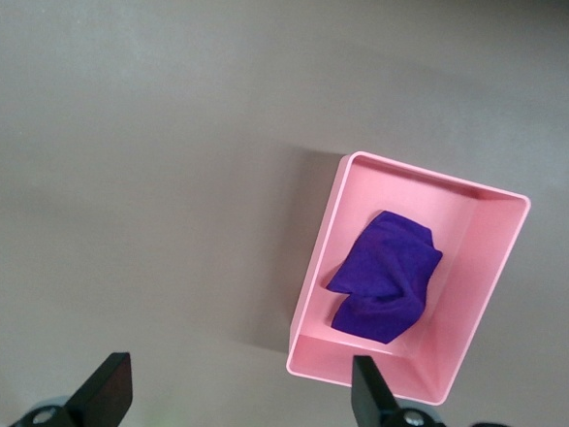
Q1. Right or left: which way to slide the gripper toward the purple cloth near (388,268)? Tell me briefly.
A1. Looks like right.

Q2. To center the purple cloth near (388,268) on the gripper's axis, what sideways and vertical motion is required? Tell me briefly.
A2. Go 0.191 metres right and 0.049 metres down.

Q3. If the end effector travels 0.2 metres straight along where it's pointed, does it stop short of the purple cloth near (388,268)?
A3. yes

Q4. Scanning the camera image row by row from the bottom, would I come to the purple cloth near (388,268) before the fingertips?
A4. No.

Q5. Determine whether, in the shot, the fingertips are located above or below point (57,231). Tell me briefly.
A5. In the shot, the fingertips are below point (57,231).

